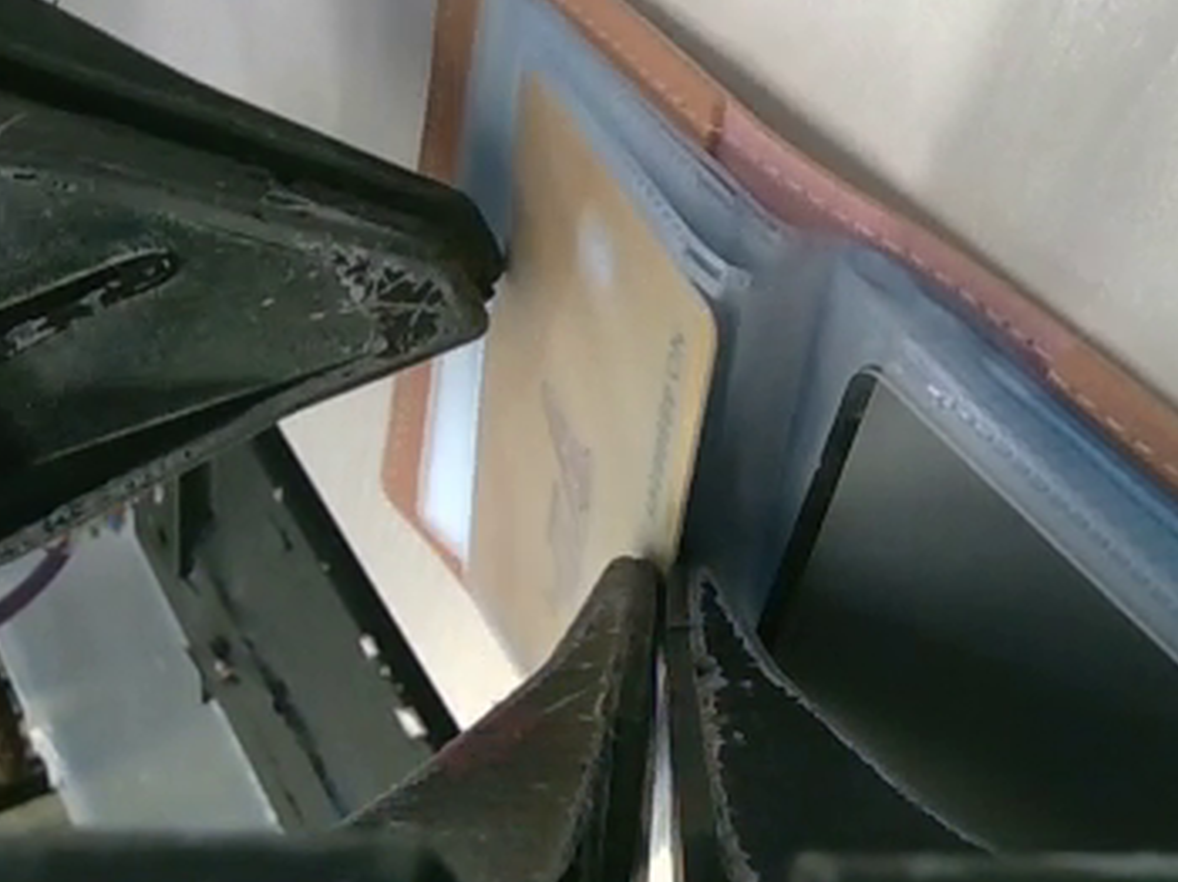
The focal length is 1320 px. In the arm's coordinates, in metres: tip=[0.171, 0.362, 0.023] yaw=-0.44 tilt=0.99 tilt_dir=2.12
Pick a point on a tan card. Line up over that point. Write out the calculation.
Tan card: pixel (583, 361)
Where the gripper would land: (747, 552)
Offset right in the picture ≈ -0.017 m
Offset up in the picture ≈ 0.021 m
Picture right, in the arm's axes = (cos(yaw), sin(yaw)) = (cos(-0.44), sin(-0.44)) = (0.905, -0.426)
Picture up, in the arm's axes = (-sin(yaw), cos(yaw)) = (0.426, 0.905)
Move = offset right * picture right + offset up * picture up = -0.017 * (0.905, -0.426) + 0.021 * (0.426, 0.905) = (-0.006, 0.026) m
Target = tip + move = (0.171, 0.362) + (-0.006, 0.026) = (0.165, 0.388) m
Length of the move = sqrt((-0.006)^2 + 0.026^2) = 0.027 m
Lined up before moving (within 0.02 m)? 0.027 >= 0.02, so no
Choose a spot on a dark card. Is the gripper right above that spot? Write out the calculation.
Dark card: pixel (1038, 678)
Where the gripper would land: (747, 552)
Offset right in the picture ≈ 0.047 m
Offset up in the picture ≈ 0.011 m, ignoring height (the point only appears below the landing spot because of the viewpoint)
Picture right, in the arm's axes = (cos(yaw), sin(yaw)) = (cos(-0.44), sin(-0.44)) = (0.905, -0.426)
Picture up, in the arm's axes = (-sin(yaw), cos(yaw)) = (0.426, 0.905)
Move = offset right * picture right + offset up * picture up = 0.047 * (0.905, -0.426) + 0.011 * (0.426, 0.905) = (0.047, -0.010) m
Target = tip + move = (0.171, 0.362) + (0.047, -0.010) = (0.218, 0.352) m
Length of the move = sqrt(0.047^2 + (-0.010)^2) = 0.048 m
Lined up (within 0.02 m)? 0.048 >= 0.02, so no
